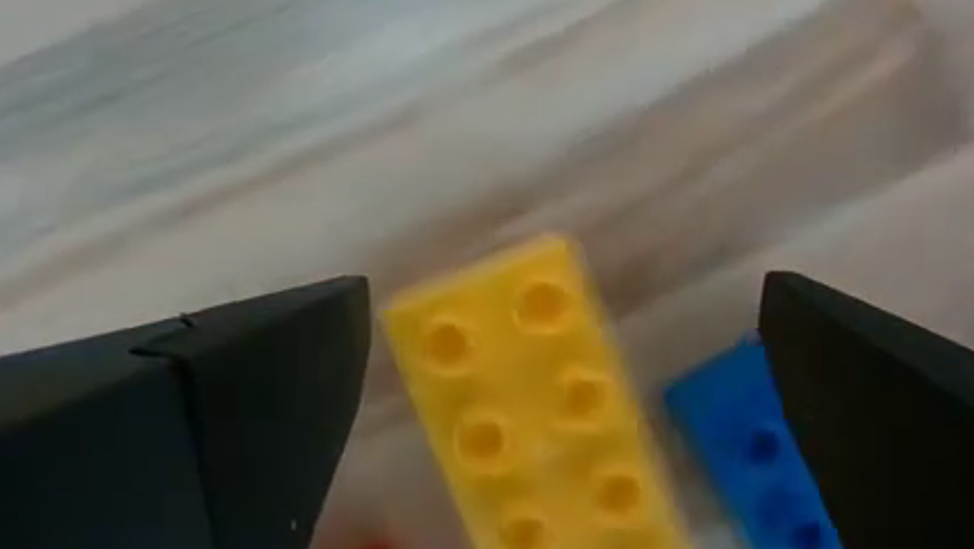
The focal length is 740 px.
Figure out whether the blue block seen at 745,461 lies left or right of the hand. right
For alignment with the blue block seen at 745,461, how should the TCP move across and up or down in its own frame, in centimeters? 3.6 to the right / 4.1 down
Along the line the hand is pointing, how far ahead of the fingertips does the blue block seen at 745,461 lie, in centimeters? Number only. 1.4
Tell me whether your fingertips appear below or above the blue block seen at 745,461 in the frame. above
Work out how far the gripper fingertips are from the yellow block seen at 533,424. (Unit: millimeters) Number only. 23
